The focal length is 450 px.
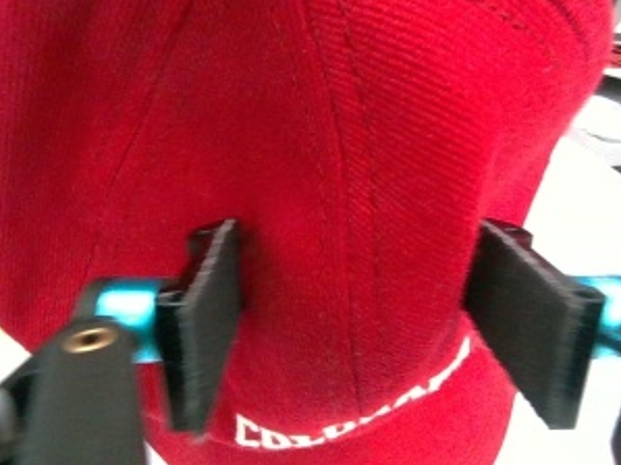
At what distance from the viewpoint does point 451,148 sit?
3.66 inches

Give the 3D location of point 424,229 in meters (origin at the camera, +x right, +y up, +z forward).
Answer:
(0.025, 0.001, 0.099)

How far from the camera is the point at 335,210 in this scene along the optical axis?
0.327ft

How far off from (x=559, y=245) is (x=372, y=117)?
33.0 cm

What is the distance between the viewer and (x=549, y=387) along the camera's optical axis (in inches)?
2.77

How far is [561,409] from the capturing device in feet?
0.232

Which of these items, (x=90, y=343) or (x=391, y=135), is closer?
(x=90, y=343)

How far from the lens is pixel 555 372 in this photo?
0.069 meters

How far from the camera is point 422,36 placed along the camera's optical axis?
86mm

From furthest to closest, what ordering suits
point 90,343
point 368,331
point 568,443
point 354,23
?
point 568,443 → point 368,331 → point 354,23 → point 90,343

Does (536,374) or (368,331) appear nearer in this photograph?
(536,374)

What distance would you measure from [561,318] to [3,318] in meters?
0.146

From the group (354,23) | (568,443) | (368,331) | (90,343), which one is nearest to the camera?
(90,343)

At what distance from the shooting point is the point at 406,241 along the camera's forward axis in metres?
0.100

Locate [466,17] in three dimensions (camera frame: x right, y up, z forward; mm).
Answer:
(30, 41, 87)

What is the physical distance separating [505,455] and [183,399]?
0.703ft

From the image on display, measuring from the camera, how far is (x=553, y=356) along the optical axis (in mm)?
69

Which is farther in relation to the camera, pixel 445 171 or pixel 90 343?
pixel 445 171

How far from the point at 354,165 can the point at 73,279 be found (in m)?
0.089

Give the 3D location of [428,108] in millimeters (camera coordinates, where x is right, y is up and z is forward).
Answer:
(23, 25, 90)

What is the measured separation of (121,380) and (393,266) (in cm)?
6.3

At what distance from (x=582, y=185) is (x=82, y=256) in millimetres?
451

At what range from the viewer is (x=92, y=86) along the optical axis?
104mm
